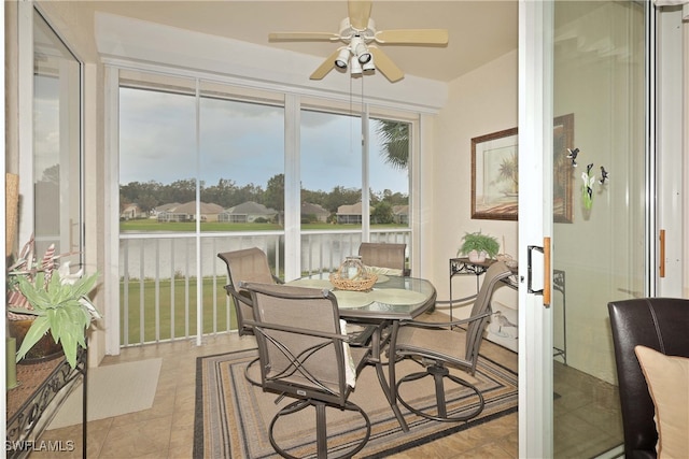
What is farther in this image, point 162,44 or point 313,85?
point 313,85

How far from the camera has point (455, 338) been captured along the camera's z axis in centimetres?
226

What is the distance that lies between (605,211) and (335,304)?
1336mm

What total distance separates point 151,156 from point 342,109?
213 centimetres

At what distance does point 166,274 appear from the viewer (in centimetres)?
376

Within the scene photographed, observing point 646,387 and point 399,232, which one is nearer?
point 646,387

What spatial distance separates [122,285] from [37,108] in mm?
2120

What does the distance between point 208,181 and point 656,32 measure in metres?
3.52

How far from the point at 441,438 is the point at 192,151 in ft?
10.6

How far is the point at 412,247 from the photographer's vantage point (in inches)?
184

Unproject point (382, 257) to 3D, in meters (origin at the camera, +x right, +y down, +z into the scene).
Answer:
(0.37, 0.27, 3.43)

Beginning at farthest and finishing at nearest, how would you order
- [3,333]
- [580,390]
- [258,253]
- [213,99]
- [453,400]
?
[213,99] > [258,253] > [453,400] > [580,390] > [3,333]

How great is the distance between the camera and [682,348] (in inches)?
50.0

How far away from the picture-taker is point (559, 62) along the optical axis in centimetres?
141

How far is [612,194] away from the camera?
5.55 ft

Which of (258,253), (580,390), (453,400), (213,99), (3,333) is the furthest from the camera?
(213,99)

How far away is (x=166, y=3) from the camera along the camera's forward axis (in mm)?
2801

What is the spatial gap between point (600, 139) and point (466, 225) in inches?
101

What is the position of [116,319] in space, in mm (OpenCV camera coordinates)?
(-2067, 821, 3227)

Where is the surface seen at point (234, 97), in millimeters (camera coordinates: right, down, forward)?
(-1154, -1385, 3719)

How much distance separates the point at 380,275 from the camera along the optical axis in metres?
2.98

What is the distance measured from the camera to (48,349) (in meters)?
1.38

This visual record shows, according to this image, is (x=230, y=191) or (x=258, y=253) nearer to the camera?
(x=258, y=253)
